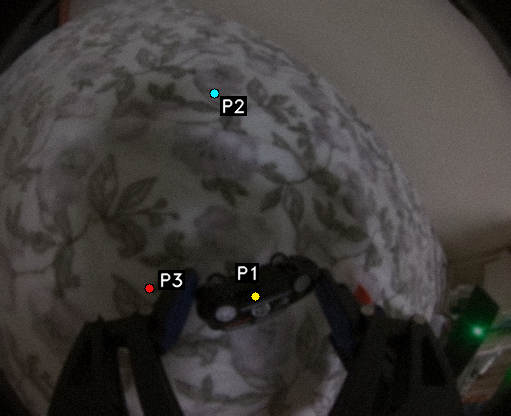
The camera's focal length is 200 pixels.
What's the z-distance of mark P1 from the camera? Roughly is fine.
0.10 meters

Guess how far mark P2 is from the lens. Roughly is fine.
0.17 meters

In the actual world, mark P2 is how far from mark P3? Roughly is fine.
0.19 meters

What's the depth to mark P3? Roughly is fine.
0.11 meters

